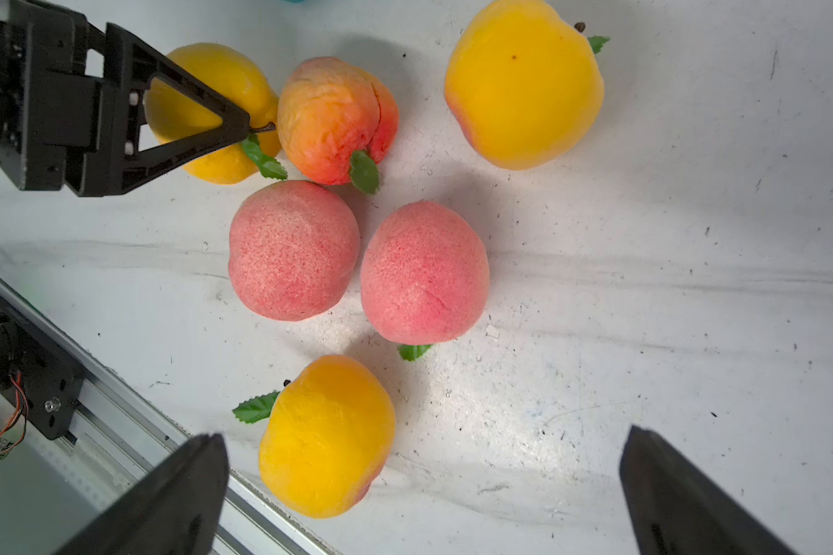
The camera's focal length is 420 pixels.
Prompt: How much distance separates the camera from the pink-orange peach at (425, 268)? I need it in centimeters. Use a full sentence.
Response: From the viewpoint of this photo, the pink-orange peach at (425, 268) is 20.3 centimeters away.

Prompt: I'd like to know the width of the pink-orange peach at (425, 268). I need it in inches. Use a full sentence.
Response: The physical width of the pink-orange peach at (425, 268) comes out to 2.6 inches.

